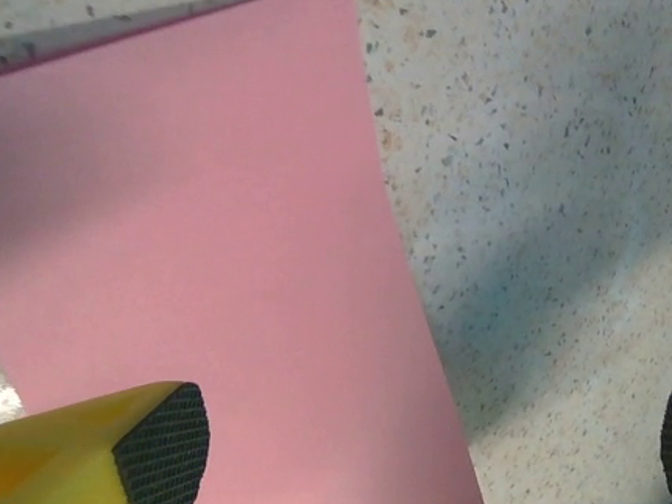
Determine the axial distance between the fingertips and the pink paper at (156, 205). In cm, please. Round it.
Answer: 4 centimeters
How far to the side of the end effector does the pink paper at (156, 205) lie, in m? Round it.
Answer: 0.06 meters left
